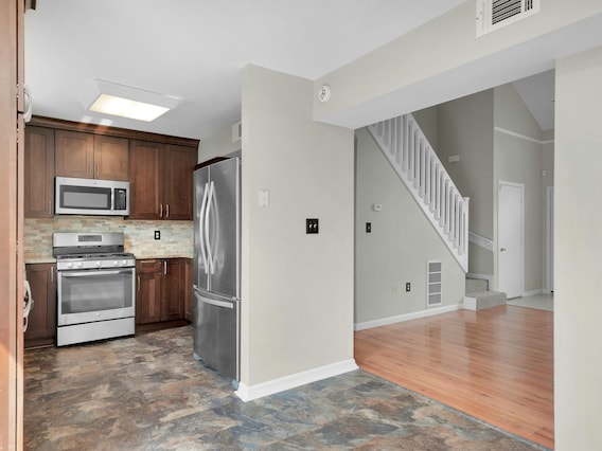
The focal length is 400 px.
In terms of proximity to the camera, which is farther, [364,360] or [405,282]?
[405,282]

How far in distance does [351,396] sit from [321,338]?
537 mm

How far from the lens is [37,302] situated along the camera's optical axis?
407 centimetres

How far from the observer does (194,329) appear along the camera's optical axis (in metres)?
3.70

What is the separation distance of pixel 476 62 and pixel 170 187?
13.1ft

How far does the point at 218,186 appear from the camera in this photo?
10.7 ft

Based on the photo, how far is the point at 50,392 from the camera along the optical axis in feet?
9.62

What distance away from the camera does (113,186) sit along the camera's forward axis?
15.3 feet

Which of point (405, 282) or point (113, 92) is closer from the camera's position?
point (113, 92)

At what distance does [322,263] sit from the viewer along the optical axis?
3320 mm

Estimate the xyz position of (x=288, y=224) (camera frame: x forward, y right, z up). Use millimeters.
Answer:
(3112, -98, 4)

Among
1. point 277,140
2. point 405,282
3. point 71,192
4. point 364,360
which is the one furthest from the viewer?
point 405,282

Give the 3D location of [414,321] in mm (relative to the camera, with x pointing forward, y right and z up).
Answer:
(5196, 1478, -1249)

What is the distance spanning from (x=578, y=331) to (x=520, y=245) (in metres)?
5.73

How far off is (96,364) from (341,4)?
139 inches

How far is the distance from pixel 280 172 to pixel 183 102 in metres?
1.45

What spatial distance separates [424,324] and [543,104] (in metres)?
4.86

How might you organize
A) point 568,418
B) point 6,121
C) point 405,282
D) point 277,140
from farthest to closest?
point 405,282
point 277,140
point 568,418
point 6,121

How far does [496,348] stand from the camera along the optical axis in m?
4.09

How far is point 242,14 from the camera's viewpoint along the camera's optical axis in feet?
7.46

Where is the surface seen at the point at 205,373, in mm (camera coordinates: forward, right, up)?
(3369, -826, -1270)

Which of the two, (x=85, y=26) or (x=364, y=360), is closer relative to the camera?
(x=85, y=26)

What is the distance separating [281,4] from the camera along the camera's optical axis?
7.18ft
